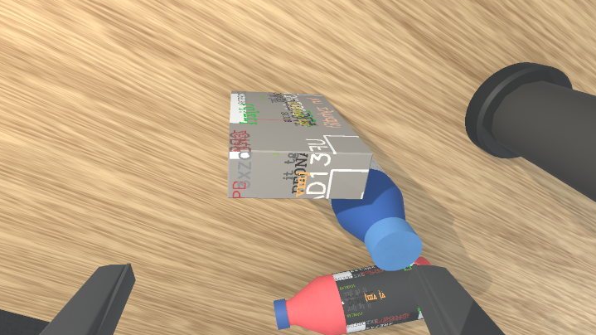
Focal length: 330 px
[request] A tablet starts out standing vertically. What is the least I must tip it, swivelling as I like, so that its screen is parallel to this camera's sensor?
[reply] ~60 degrees
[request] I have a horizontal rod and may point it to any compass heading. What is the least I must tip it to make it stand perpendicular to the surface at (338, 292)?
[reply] ~19 degrees
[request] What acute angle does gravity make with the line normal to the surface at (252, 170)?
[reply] ~0 degrees
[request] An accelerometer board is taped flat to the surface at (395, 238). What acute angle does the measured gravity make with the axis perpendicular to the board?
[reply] ~0 degrees
